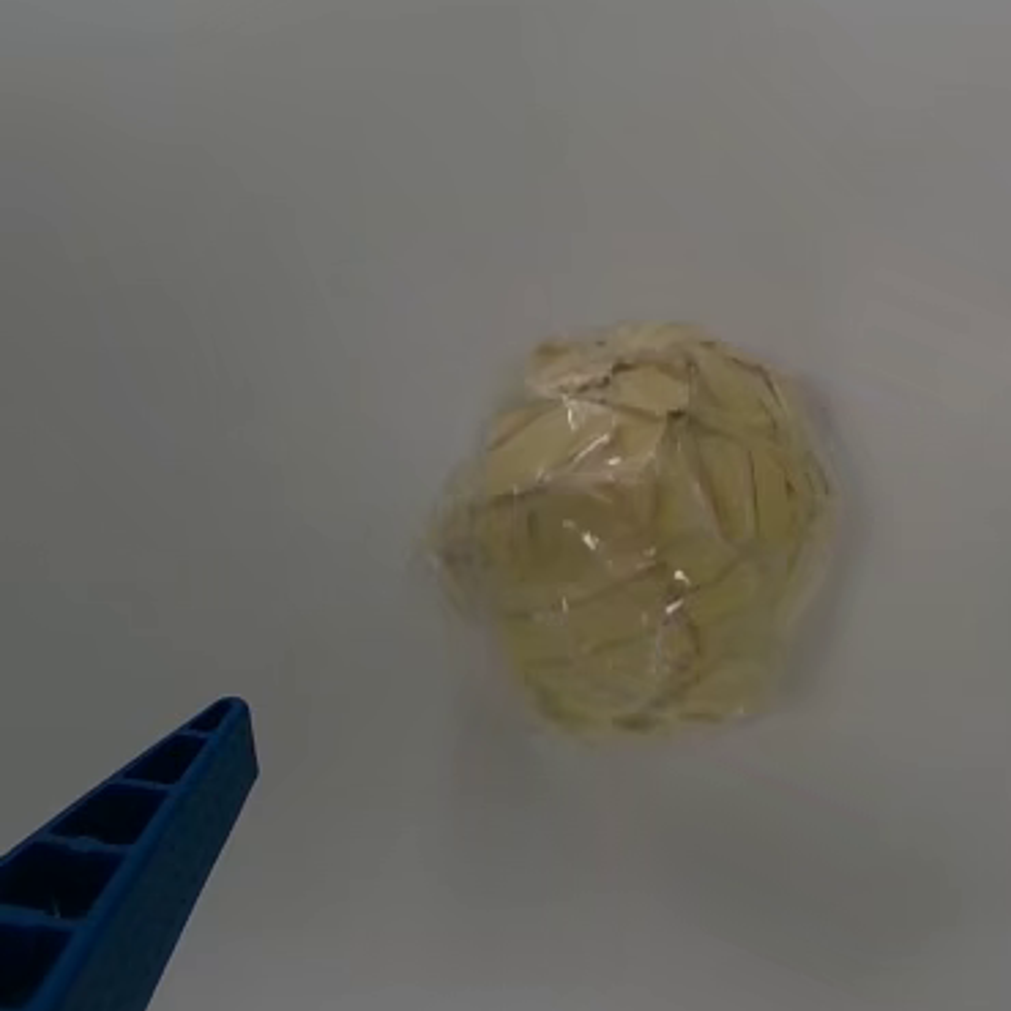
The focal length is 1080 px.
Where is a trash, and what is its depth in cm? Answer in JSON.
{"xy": [646, 569], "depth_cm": 14.9}
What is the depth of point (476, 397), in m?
0.213
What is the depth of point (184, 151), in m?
0.223
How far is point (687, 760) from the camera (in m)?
0.202
